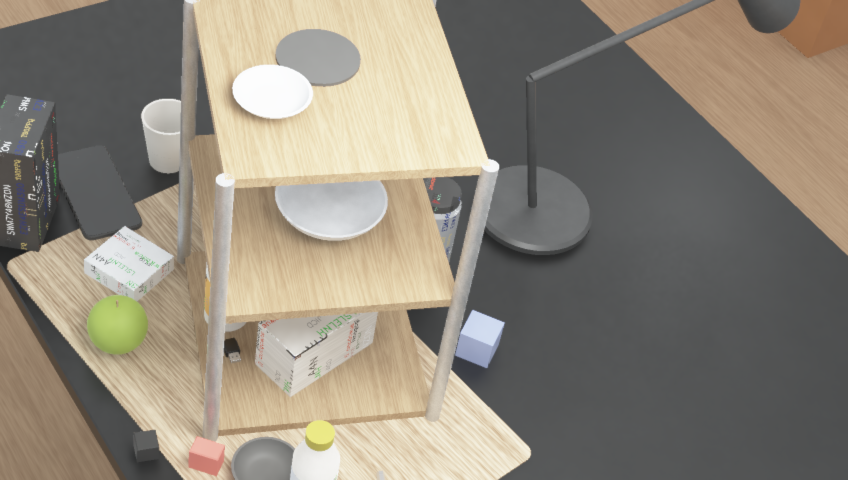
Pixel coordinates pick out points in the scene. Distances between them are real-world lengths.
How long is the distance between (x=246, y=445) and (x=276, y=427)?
0.05 metres

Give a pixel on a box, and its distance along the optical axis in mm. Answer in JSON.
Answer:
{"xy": [27, 171], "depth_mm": 1766}

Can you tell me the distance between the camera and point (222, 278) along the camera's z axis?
1.50m

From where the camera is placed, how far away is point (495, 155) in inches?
82.96

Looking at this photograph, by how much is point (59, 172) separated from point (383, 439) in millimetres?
574

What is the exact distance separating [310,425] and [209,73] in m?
0.38

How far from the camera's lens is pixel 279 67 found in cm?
151.6

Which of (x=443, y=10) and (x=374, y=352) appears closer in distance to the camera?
(x=374, y=352)

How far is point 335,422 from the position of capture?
1.74 metres

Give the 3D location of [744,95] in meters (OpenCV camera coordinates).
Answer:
(0.717, -0.323, 3.366)

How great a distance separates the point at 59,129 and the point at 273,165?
68.3 cm

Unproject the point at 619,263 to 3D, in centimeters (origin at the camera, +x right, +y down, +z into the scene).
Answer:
(25.9, 3.1, 199.4)

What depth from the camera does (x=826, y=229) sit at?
3.10 metres

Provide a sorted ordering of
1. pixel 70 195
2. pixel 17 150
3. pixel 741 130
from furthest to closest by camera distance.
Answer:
pixel 741 130
pixel 70 195
pixel 17 150

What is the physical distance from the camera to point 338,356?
177.6cm

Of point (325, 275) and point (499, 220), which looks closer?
point (325, 275)

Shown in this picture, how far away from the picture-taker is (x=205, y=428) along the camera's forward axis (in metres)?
1.69

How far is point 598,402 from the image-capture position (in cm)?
182.5

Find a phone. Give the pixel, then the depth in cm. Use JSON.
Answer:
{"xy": [96, 193], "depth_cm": 193.7}
